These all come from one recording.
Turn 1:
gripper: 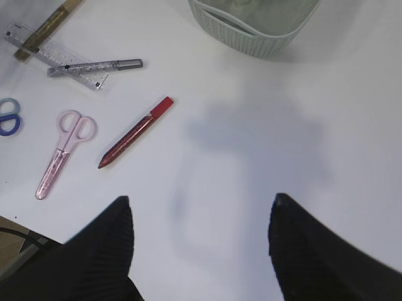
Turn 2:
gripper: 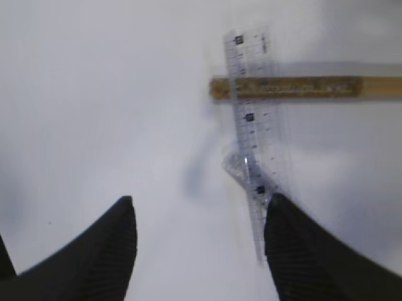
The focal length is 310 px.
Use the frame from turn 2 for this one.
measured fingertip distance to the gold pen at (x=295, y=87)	11.8 centimeters.
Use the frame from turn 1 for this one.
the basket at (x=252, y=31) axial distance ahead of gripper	25.3 centimeters.
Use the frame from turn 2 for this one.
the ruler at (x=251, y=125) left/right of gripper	Right.
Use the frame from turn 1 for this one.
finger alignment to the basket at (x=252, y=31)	Right by 6.2 centimeters and up by 4.0 centimeters.
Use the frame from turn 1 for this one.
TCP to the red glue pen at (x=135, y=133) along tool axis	27.4 centimeters.
